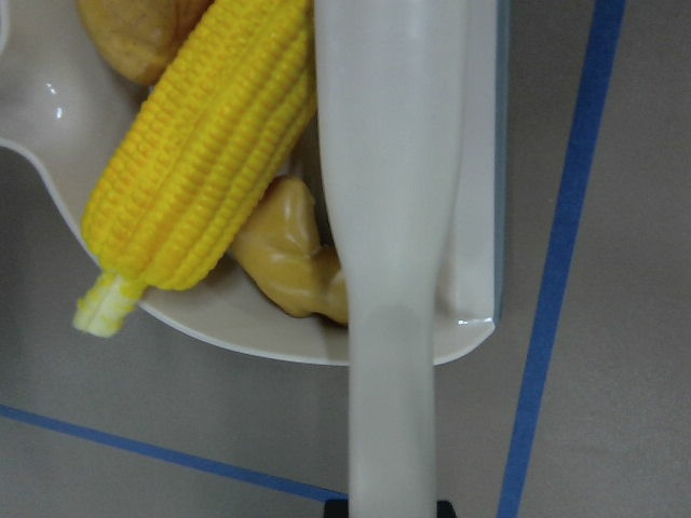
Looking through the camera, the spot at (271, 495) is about 0.302 m away.
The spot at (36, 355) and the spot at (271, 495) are 0.174 m apart.
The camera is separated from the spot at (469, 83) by 0.191 m.
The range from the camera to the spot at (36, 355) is 0.317 m.
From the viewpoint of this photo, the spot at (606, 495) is 0.240 m away.
